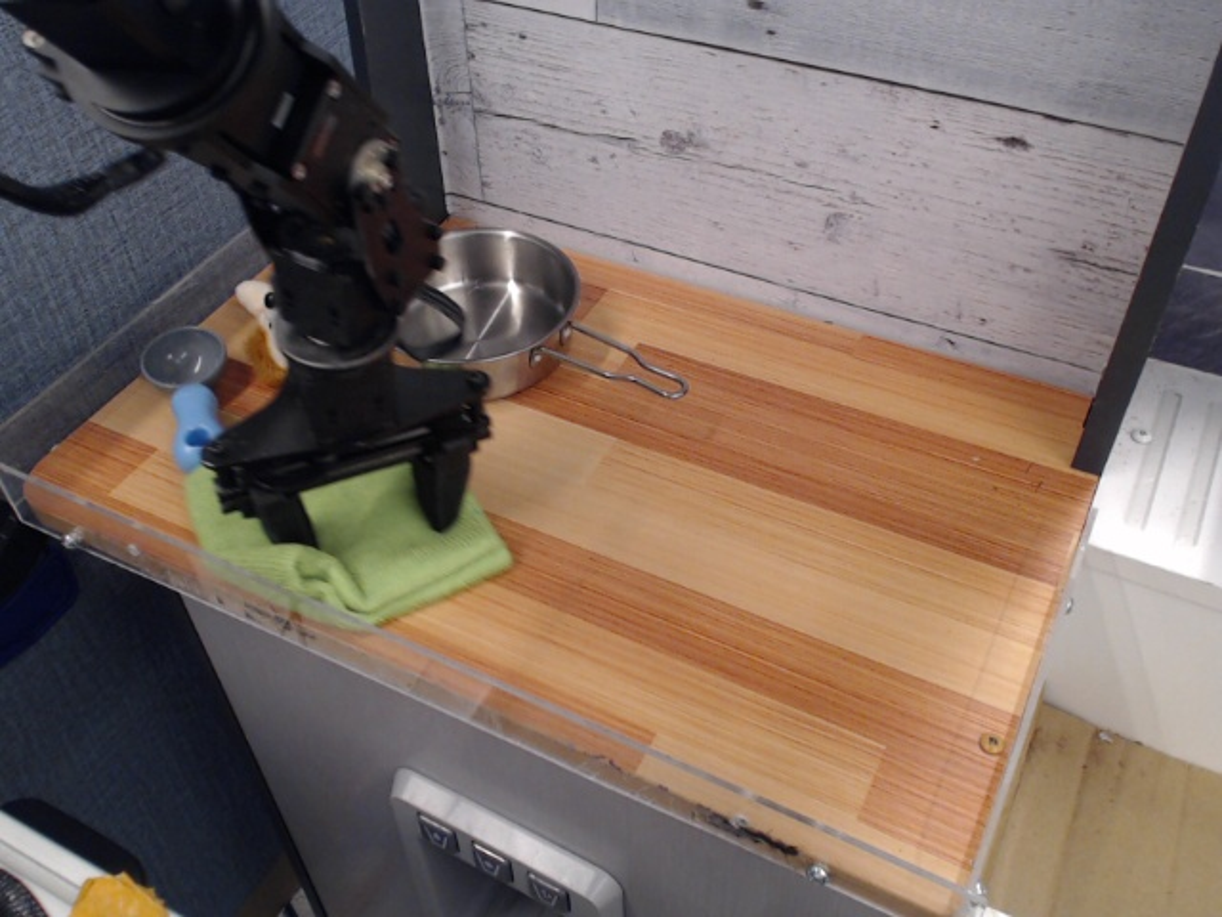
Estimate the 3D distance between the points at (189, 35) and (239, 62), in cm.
1.2
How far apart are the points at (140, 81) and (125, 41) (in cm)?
1.9
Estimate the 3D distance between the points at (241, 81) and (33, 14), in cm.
4.2
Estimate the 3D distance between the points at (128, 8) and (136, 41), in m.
0.012
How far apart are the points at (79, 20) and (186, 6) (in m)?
0.021
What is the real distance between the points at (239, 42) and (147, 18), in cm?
2.5
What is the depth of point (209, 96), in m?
0.246
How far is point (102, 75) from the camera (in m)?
0.247
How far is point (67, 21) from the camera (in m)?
0.222
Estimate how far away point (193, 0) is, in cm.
23.4
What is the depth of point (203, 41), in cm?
23.9
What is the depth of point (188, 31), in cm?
23.4
